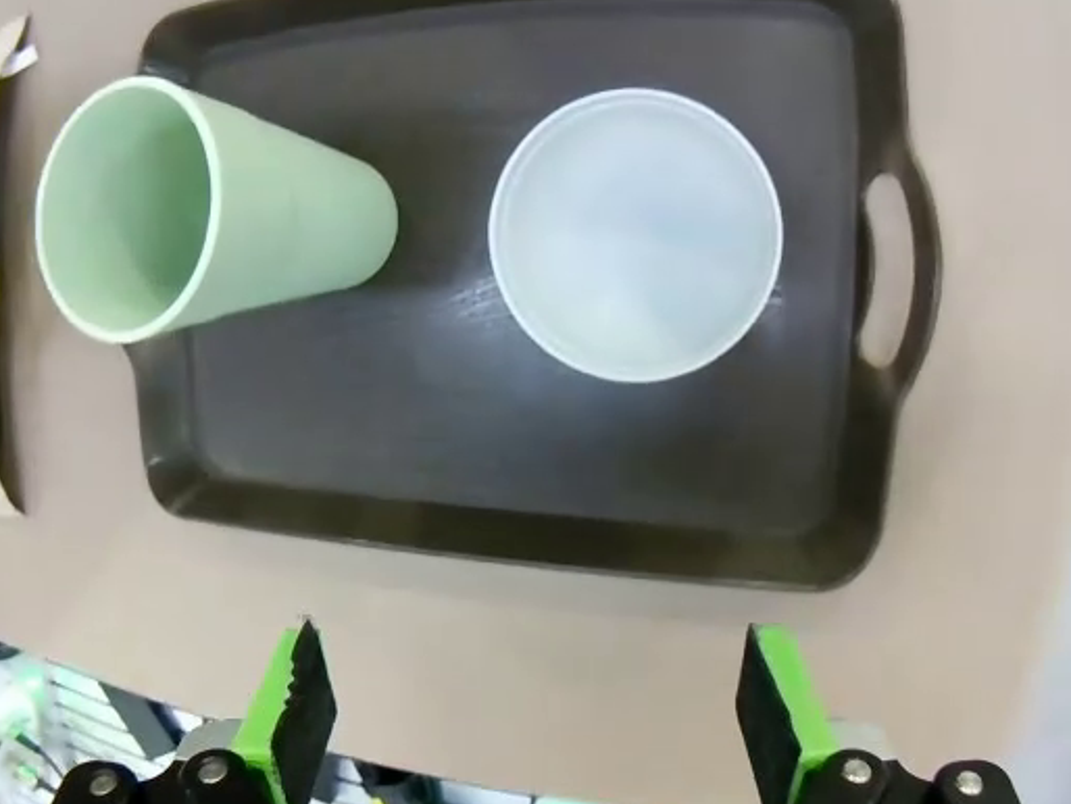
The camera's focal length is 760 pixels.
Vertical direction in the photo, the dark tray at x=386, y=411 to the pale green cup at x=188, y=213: up.
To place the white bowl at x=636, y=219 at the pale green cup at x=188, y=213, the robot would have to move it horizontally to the left in the image.
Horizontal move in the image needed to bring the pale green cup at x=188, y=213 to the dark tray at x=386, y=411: right.
